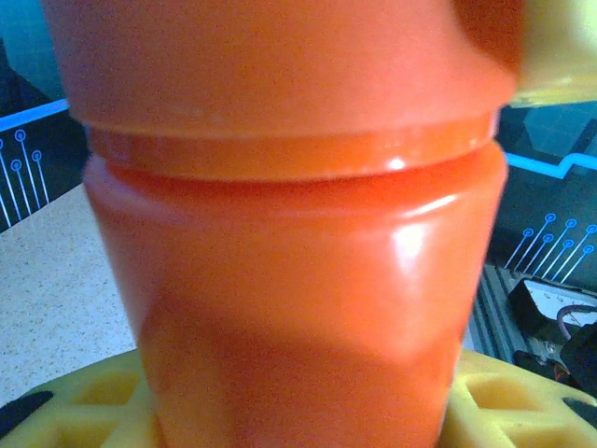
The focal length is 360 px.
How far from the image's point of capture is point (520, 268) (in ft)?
2.264

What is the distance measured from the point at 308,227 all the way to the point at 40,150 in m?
0.654

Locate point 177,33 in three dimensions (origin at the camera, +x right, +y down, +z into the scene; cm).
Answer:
(-1.2, -1.9, 3.7)

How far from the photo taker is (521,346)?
0.535m

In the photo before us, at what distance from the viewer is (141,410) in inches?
2.37

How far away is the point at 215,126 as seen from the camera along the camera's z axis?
0.132 ft

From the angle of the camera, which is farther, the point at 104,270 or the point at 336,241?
the point at 104,270

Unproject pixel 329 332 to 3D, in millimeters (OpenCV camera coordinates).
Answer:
(4, 14, 46)

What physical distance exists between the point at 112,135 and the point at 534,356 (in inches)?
24.54

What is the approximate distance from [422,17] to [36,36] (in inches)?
24.92

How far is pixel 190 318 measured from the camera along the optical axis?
4.7cm

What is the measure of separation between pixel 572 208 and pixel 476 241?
2.362 ft

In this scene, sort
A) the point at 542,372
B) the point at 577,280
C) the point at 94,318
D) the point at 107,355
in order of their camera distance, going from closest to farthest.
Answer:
the point at 107,355, the point at 94,318, the point at 542,372, the point at 577,280

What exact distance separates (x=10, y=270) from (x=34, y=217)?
0.122m

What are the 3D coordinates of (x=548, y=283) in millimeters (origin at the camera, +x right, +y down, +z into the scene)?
(418, 100, 602)

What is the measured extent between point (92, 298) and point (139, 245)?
1.603 feet

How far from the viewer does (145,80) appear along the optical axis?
0.040m

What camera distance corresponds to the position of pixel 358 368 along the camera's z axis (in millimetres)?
49

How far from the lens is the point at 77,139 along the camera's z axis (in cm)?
62.2

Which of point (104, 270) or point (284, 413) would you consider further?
point (104, 270)

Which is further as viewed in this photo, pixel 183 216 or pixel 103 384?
pixel 103 384

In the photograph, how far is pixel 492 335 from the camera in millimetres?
553

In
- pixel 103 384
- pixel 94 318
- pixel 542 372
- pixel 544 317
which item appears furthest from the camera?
pixel 544 317
